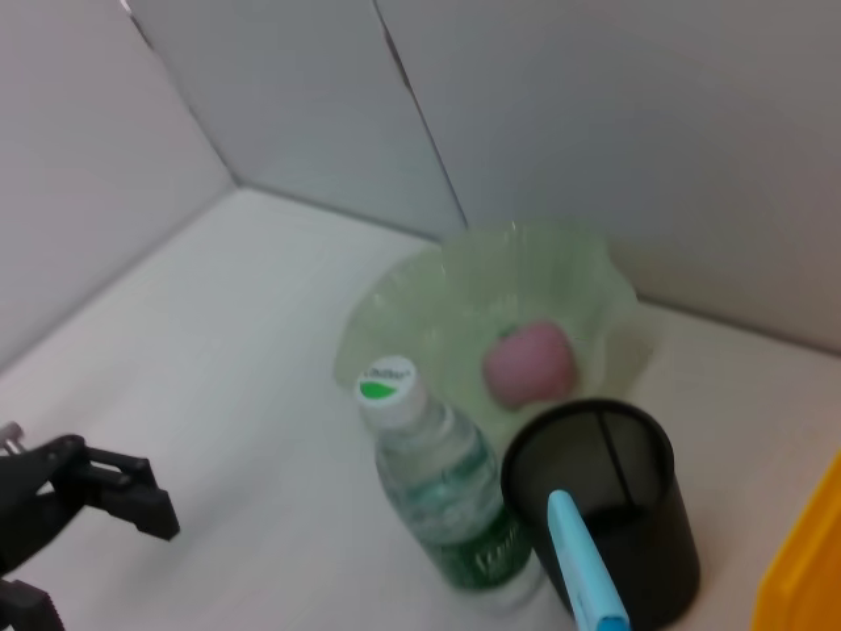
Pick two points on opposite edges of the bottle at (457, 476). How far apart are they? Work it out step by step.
Real span: about 5.5 cm
Opposite edges: (400, 515), (493, 453)
Span in the image = sqrt((493 - 400)^2 + (515 - 453)^2) = 112 px
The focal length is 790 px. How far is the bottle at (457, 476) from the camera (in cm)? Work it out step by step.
Depth = focal length * real span / span in the image = 790 * 5.5 / 112 = 38.8 cm
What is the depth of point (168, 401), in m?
0.692
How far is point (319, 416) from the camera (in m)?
0.614
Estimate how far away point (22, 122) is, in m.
0.793
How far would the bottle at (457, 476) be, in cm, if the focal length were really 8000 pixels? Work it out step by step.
Depth = focal length * real span / span in the image = 8000 * 5.5 / 112 = 392.9 cm
